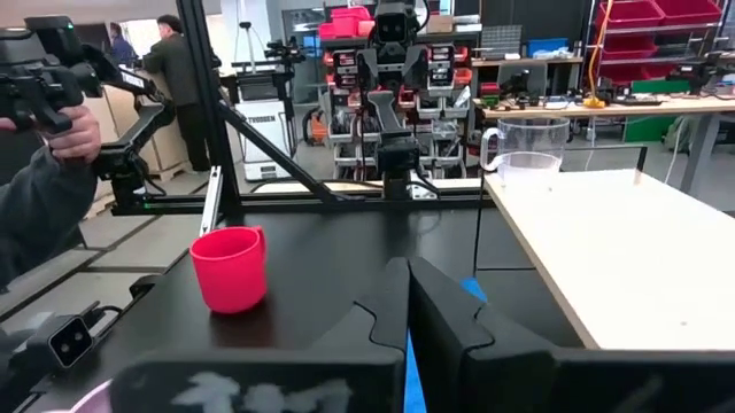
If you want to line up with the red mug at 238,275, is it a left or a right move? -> left
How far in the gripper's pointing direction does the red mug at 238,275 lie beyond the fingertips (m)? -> ~0.302 m
